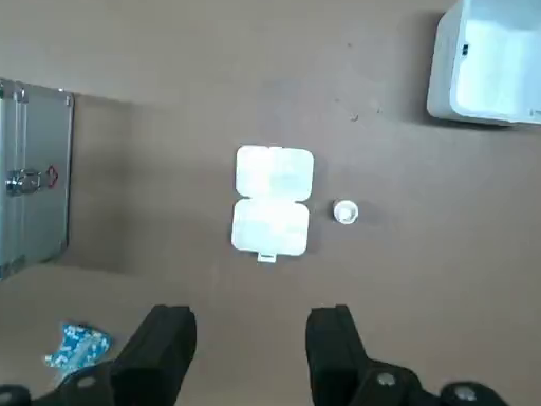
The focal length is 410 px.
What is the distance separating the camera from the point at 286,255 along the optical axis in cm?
62.6

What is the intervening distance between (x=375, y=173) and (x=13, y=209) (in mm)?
485

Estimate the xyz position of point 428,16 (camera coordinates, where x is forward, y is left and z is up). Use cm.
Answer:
(55.4, -21.9, 25.9)

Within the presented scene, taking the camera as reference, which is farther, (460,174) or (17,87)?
(460,174)

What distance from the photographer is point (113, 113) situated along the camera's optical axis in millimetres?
617

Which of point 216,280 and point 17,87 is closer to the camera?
point 17,87

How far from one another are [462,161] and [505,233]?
125mm

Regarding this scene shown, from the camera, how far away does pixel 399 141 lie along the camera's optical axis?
0.58 metres

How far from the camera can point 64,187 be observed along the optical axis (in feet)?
2.04

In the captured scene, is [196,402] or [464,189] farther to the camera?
[196,402]

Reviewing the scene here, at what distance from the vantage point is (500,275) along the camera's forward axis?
600mm

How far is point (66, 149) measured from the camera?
0.61 m

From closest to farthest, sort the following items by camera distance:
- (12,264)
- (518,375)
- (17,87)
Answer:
(17,87), (12,264), (518,375)

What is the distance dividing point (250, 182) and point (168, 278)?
0.21 m

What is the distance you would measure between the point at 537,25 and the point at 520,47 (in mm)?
31

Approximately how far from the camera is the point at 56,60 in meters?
0.61

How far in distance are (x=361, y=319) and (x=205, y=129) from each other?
1.230ft

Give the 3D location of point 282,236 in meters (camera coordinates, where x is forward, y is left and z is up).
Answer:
(0.605, -0.018, -0.049)

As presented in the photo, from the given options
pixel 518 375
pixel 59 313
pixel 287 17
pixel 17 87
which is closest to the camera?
pixel 17 87

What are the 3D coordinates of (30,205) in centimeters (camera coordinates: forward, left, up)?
(54.3, 31.8, -0.3)

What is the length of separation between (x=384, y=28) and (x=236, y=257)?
39.8 centimetres

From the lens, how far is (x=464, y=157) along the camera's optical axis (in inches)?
22.80

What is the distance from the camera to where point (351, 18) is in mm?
564
